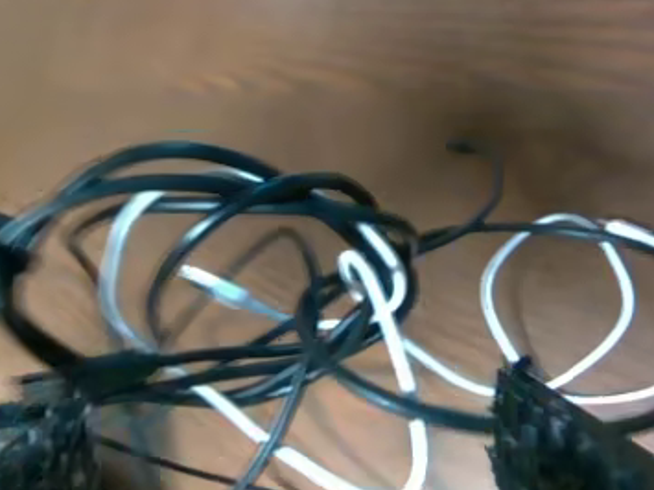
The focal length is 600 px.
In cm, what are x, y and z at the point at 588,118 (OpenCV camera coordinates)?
(14.5, -7.1, 34.4)

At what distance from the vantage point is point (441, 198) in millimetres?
390

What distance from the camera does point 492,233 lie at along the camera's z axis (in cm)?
36.2

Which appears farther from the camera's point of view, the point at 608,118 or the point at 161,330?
the point at 161,330

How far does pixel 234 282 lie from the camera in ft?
1.608

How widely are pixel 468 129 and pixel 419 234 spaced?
0.248 feet

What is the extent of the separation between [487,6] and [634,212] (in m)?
0.178

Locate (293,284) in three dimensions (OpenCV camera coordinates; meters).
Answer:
(-0.026, 0.030, 0.450)

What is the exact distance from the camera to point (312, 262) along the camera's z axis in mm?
387

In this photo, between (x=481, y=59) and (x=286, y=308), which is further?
(x=286, y=308)

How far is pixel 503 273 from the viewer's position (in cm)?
35.0

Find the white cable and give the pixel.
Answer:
[630, 301]

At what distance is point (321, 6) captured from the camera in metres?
0.519

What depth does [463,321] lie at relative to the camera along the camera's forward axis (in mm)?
358

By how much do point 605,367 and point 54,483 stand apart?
0.935 feet

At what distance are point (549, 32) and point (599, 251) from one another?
0.143 meters

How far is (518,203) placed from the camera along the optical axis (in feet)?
1.169

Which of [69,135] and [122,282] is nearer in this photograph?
[122,282]
